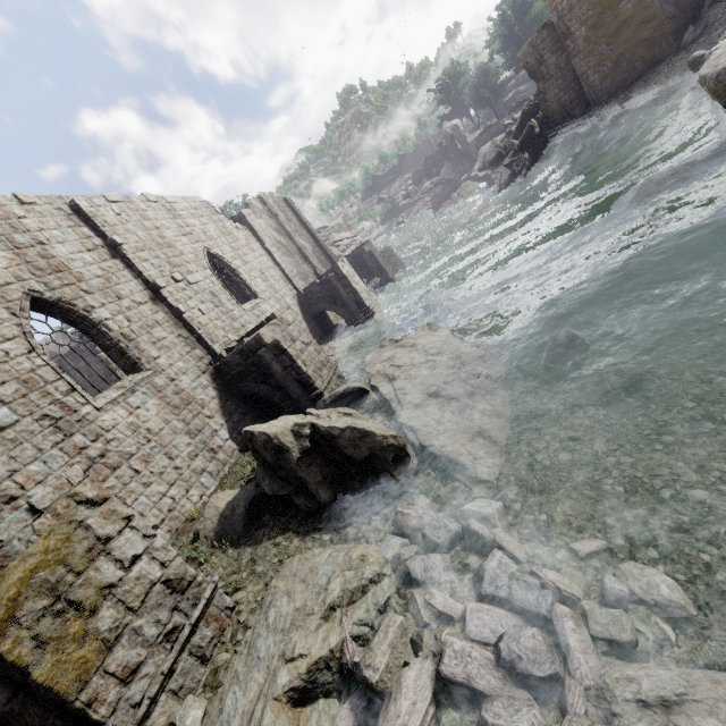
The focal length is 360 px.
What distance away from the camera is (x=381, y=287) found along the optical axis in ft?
89.4

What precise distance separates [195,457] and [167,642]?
18.3ft

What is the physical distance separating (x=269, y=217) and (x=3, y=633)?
24.2 meters

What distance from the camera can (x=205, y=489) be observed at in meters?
10.3

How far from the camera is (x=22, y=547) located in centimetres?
477

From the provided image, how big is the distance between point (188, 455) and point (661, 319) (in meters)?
12.7

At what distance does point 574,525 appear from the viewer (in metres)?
5.48

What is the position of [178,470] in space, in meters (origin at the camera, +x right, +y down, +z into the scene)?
(-5.05, 2.94, 9.95)

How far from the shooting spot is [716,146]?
450 inches

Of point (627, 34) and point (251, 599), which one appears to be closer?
point (251, 599)

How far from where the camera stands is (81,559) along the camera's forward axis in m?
5.16

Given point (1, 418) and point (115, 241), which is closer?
point (1, 418)

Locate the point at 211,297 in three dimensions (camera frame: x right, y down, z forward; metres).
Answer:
(-6.26, -2.70, 15.02)

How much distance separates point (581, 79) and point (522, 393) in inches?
1193

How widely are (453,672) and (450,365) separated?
725 centimetres

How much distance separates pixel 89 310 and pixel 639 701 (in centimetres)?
1311

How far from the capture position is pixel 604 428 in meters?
6.75

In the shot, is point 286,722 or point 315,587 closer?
point 286,722

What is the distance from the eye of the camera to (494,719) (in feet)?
11.9

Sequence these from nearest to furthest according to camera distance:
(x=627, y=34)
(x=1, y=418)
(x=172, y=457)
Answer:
(x=1, y=418)
(x=172, y=457)
(x=627, y=34)

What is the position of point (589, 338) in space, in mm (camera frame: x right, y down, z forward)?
(5835, -629, 9359)

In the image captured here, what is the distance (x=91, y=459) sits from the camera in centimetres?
841

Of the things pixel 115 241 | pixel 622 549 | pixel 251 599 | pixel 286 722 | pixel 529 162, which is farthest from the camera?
pixel 529 162
